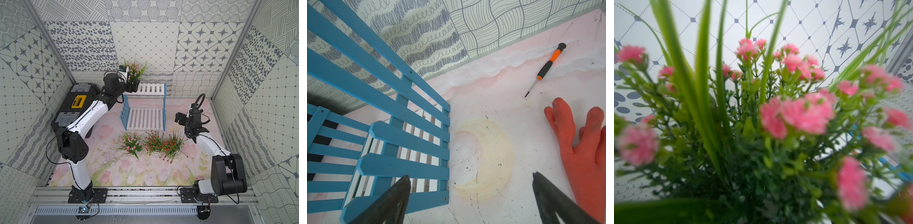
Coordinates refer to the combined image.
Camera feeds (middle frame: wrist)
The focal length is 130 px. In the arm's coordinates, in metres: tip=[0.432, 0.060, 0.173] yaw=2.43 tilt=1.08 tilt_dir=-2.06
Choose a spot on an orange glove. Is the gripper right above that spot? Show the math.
Orange glove: pixel (583, 151)
Spot straight below the gripper: (503, 190)
Gap right in the image ~ 0.120 m
Gap up in the image ~ 0.041 m
Image right, in the arm's axes = (cos(yaw), sin(yaw)) = (cos(2.43), sin(2.43)) = (-0.757, 0.653)
Image up, in the arm's axes = (-sin(yaw), cos(yaw)) = (-0.653, -0.757)
Move = gap right * image right + gap up * image up = 0.120 * (-0.757, 0.653) + 0.041 * (-0.653, -0.757) = (-0.118, 0.047) m
Target = tip + move = (0.432, 0.060) + (-0.118, 0.047) = (0.314, 0.107) m
Length of the move = sqrt((-0.118)**2 + 0.047**2) = 0.127 m
Lined up (within 0.02 m)? 0.127 >= 0.02, so no
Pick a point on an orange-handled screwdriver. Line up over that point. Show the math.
Orange-handled screwdriver: pixel (547, 65)
Spot straight below the gripper: (503, 190)
Gap right in the image ~ 0.125 m
Gap up in the image ~ 0.215 m
Image right, in the arm's axes = (cos(yaw), sin(yaw)) = (cos(2.43), sin(2.43)) = (-0.757, 0.653)
Image up, in the arm's axes = (-sin(yaw), cos(yaw)) = (-0.653, -0.757)
Move = gap right * image right + gap up * image up = 0.125 * (-0.757, 0.653) + 0.215 * (-0.653, -0.757) = (-0.235, -0.081) m
Target = tip + move = (0.432, 0.060) + (-0.235, -0.081) = (0.197, -0.021) m
Length of the move = sqrt((-0.235)**2 + (-0.081)**2) = 0.249 m
Lined up already (within 0.02 m)? 0.249 >= 0.02, so no
